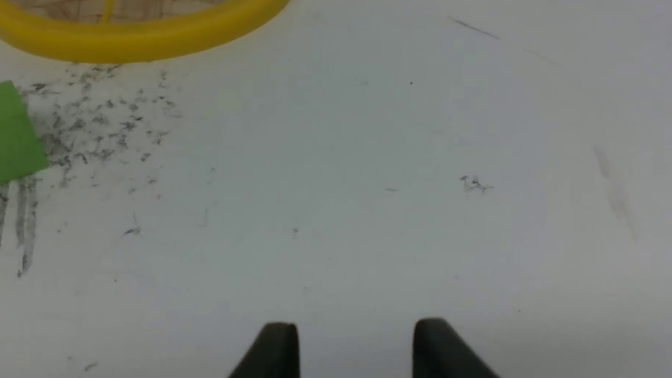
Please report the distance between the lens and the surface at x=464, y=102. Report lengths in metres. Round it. 0.38 m or so.
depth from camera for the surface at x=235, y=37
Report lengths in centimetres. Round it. Around 43 cm.
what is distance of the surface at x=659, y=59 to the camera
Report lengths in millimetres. Approximately 411 mm.
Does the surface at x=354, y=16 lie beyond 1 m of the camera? no
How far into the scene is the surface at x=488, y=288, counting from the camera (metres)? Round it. It's 0.28 m away.
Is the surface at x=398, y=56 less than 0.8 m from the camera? yes
